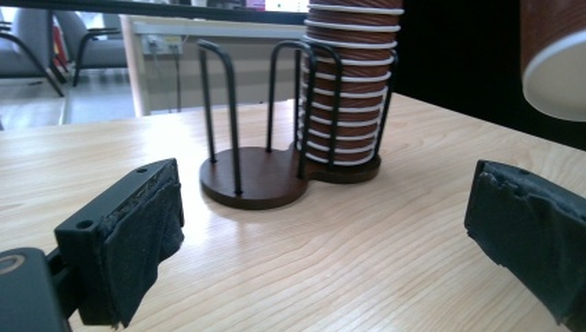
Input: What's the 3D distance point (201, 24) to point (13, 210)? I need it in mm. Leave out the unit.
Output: 1378
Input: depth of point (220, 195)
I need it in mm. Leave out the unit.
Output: 259
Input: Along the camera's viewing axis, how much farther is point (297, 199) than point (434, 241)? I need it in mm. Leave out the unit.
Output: 40
